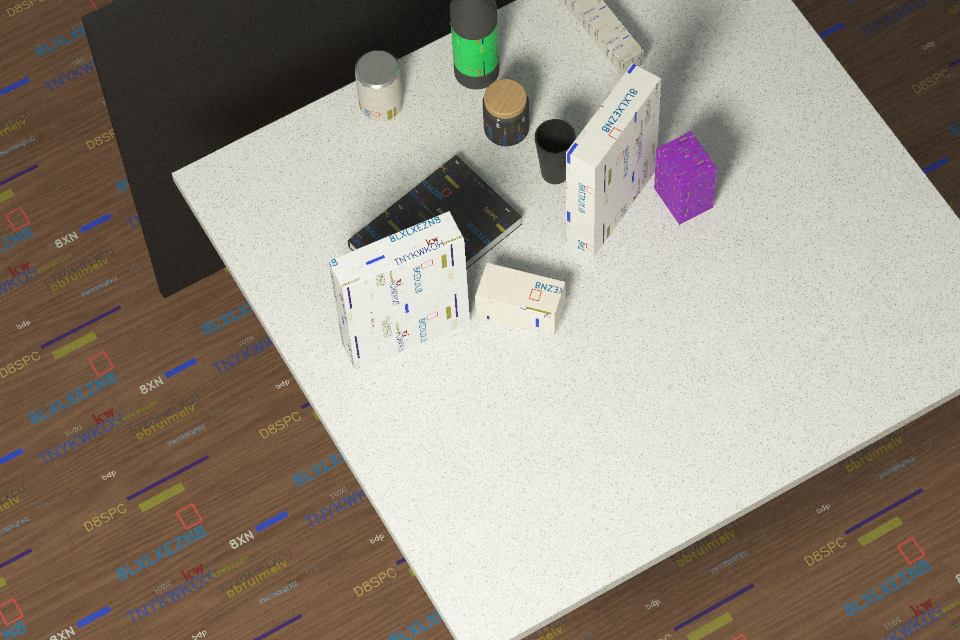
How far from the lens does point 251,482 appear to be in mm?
5168

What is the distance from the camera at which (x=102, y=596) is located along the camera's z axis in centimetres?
507.1

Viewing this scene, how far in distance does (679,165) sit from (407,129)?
0.483m

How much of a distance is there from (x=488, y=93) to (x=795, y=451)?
76.9 cm

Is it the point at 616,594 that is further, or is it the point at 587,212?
the point at 616,594

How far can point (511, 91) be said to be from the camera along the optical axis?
442.2 centimetres

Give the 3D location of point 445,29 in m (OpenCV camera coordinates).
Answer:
(-0.065, -0.543, 5.100)

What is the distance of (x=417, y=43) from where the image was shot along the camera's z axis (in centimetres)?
508.7

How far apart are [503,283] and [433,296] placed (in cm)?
13.8

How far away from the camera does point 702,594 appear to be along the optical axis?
16.529ft

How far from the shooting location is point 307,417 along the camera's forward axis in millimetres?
5227

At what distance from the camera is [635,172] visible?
14.289 ft

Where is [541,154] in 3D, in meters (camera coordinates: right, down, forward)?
(0.099, -0.265, 4.372)

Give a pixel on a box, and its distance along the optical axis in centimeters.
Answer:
(685, 177), 430.7 centimeters

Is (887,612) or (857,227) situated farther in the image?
(887,612)

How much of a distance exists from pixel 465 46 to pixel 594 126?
35.8 cm

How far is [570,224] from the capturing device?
4.345 m
